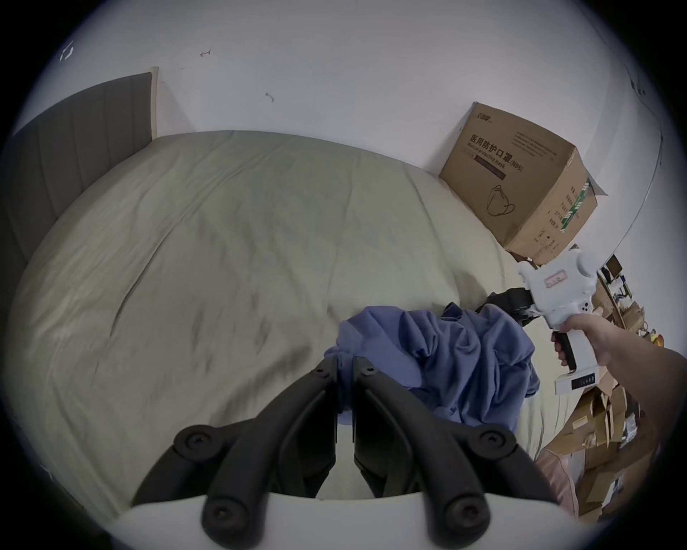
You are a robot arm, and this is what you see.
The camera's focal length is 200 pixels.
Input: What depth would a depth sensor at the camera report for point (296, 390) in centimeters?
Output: 7.4 centimetres.
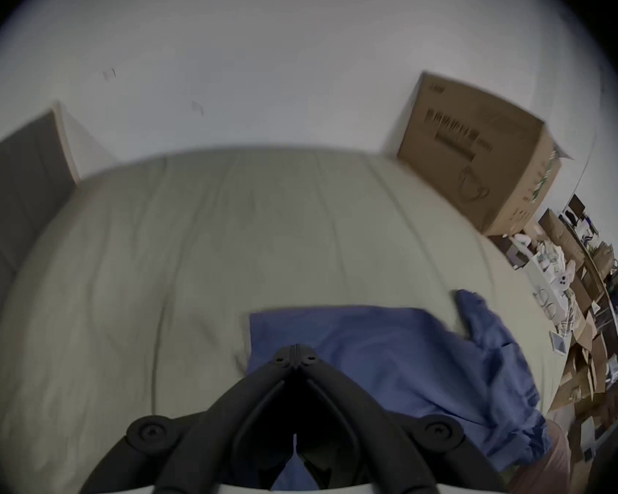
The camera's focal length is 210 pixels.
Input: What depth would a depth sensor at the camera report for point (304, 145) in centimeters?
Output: 75.2 centimetres.
